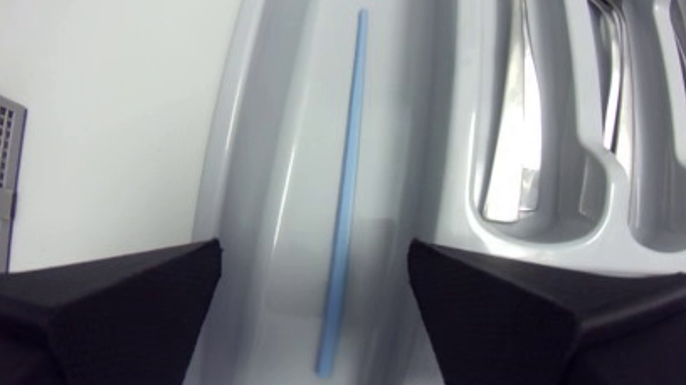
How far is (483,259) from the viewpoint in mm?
85

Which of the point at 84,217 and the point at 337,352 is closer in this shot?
the point at 337,352

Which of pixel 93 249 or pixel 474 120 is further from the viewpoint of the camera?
pixel 93 249

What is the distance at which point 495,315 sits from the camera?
0.069 meters

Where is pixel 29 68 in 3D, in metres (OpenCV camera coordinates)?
(-0.236, -0.087, 0.205)

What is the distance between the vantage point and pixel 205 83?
7.36 inches

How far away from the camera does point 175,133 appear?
0.605 feet

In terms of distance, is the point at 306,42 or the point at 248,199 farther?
the point at 306,42

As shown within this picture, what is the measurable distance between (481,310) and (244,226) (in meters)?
0.104

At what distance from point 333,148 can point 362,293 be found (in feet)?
0.217

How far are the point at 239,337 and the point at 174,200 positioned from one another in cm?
7.5

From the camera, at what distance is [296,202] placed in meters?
0.172

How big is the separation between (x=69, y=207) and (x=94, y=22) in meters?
0.128

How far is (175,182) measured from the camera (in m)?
0.181

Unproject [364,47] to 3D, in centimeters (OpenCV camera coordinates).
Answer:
(1.1, -7.1, 17.9)

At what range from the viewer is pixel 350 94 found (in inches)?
6.94

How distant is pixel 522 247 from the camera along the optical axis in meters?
0.118
